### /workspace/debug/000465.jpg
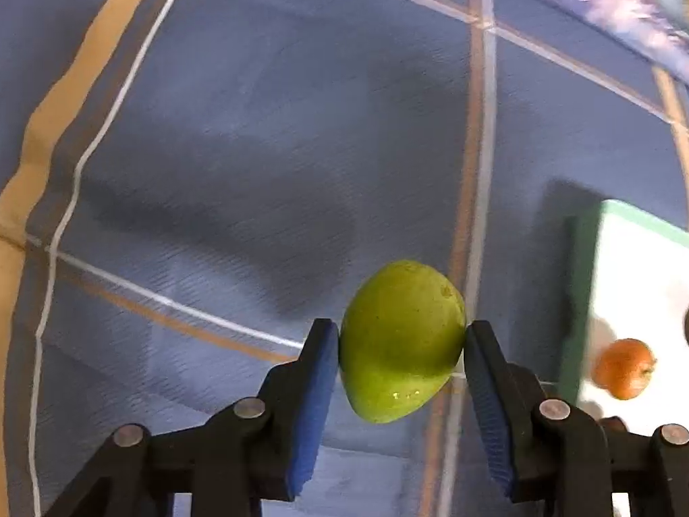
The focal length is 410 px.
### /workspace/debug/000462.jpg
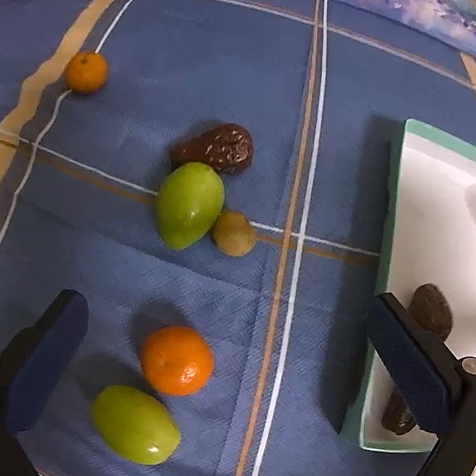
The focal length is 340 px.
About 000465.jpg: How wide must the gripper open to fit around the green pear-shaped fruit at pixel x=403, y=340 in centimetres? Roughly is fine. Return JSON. {"answer_cm": 4}
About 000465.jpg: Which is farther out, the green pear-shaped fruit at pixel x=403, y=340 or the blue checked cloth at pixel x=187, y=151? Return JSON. {"answer": "blue checked cloth"}
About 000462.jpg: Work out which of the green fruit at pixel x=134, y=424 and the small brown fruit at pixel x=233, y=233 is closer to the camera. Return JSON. {"answer": "green fruit"}
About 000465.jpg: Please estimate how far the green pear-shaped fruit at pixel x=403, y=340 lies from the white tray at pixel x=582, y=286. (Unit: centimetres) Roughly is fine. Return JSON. {"answer_cm": 13}
